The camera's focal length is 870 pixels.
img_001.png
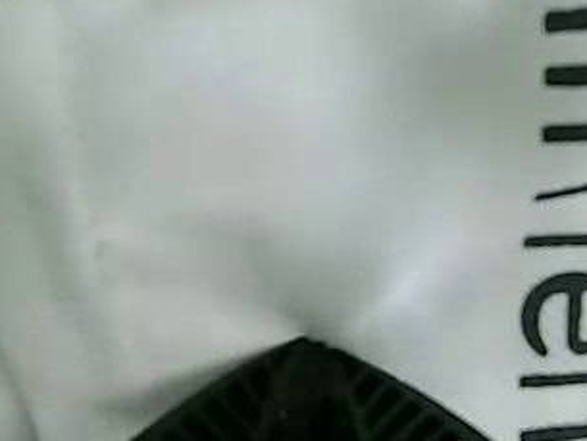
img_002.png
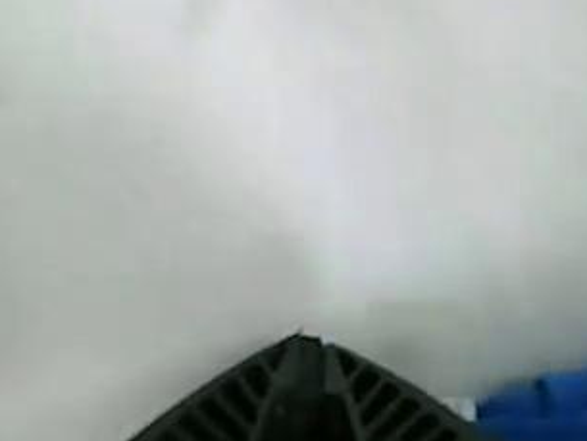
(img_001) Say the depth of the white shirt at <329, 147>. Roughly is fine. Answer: Approx. 13 centimetres.
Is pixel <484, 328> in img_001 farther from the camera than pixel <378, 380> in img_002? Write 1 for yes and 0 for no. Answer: 1
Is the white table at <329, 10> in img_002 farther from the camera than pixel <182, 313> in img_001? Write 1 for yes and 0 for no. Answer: 0
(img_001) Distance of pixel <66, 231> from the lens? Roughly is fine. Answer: Approx. 13 centimetres.
